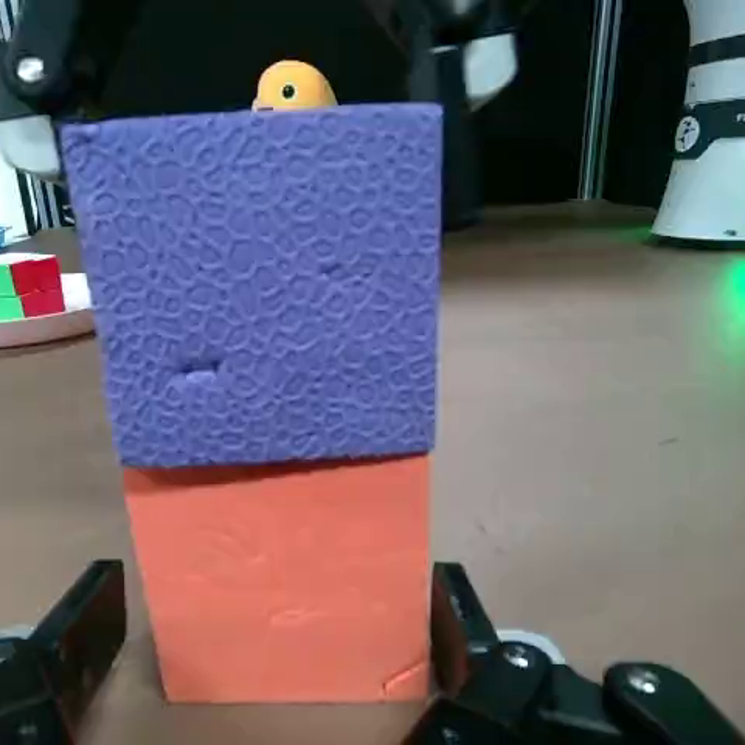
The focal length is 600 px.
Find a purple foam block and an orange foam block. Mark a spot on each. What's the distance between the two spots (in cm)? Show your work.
Purple foam block: pixel (266, 280), depth ≈ 10.7 cm
Orange foam block: pixel (278, 576), depth ≈ 12.8 cm
Gap in the image plane ≈ 6.0 cm
Depth gap = 12.8 - 10.7 = 2.1 cm
Total distance = √(gap in the image plane² + depth gap²) = √(6.0² + 2.1²) = 6.4 cm
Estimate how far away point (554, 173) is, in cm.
129.6
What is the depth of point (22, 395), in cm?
33.8
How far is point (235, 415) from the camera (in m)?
0.11
